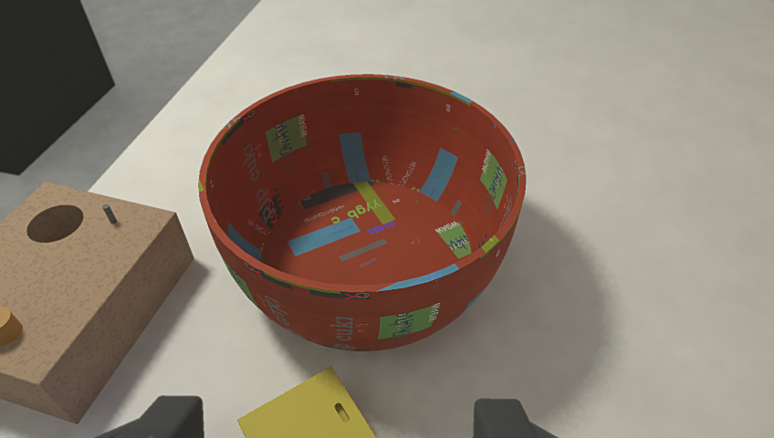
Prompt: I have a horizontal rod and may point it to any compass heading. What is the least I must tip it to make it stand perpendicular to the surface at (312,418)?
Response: 90°.

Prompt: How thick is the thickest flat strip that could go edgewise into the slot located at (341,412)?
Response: 0.4 centimeters.

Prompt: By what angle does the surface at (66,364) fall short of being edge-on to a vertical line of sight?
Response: 0°.

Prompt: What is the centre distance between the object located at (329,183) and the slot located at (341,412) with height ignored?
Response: 12.9 centimeters.

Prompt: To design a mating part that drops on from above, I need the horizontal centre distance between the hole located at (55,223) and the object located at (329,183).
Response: 20.4 centimeters.

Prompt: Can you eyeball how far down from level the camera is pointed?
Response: 46°.

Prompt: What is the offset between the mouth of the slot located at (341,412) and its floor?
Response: 0.5 centimeters.

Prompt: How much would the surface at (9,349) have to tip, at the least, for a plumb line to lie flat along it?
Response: 90°.

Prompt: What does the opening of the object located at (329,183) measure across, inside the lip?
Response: 18.8 centimeters.

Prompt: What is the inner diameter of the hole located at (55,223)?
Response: 3.5 centimeters.

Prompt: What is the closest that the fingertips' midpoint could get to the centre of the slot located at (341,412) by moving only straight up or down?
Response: 8.2 centimeters.

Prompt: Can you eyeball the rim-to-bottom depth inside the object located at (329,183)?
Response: 8.8 centimeters.

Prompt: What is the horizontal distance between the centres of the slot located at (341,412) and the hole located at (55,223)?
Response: 22.8 centimeters.

